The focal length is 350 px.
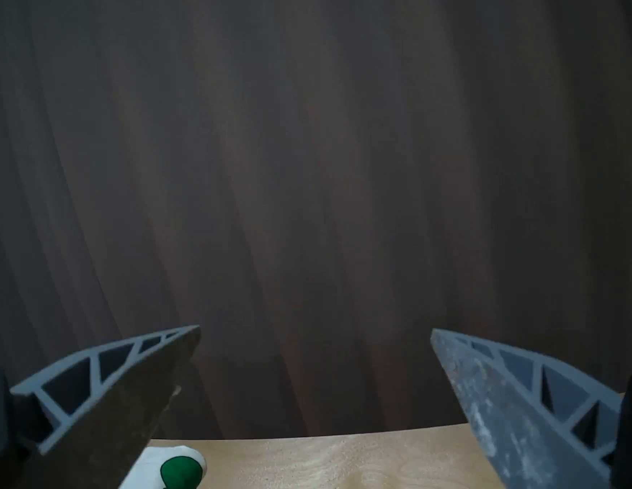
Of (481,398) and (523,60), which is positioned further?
(523,60)

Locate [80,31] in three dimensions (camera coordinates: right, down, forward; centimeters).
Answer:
(-59.3, -53.3, 75.8)

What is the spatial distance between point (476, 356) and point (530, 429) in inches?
0.93

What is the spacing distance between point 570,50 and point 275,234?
0.711m

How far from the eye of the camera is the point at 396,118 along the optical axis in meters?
0.673

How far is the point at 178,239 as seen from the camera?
83.8 cm

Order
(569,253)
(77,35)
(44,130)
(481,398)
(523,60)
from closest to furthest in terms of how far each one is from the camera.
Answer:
(481,398), (523,60), (569,253), (77,35), (44,130)

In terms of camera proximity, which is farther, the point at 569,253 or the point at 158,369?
the point at 569,253

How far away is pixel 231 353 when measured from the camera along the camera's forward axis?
90.3 centimetres

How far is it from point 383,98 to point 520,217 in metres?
0.366

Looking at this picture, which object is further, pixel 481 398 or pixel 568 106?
pixel 568 106

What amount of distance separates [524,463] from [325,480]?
249mm

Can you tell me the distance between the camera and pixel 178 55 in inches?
28.33

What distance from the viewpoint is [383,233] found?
2.425ft

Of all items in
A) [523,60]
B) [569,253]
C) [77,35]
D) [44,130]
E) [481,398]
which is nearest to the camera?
[481,398]

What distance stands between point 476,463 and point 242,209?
2.151 ft

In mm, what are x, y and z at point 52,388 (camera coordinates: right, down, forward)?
(-56, 31, 67)

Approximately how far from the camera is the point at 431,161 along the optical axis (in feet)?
2.242

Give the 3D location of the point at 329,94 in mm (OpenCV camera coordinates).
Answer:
(28, -300, 683)

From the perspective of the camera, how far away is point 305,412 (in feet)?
3.005

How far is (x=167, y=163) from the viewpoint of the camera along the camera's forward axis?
79.0 centimetres

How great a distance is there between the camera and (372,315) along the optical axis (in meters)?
0.798

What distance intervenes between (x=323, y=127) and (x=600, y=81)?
564mm
